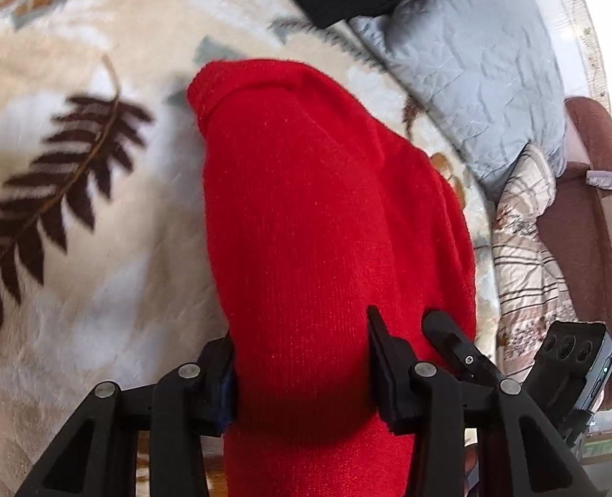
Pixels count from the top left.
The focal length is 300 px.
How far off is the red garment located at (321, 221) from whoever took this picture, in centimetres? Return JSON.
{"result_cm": 11.3}
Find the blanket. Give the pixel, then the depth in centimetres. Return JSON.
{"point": [58, 259], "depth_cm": 10.2}
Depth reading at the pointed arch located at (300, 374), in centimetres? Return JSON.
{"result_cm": null}
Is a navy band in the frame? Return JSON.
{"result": false}
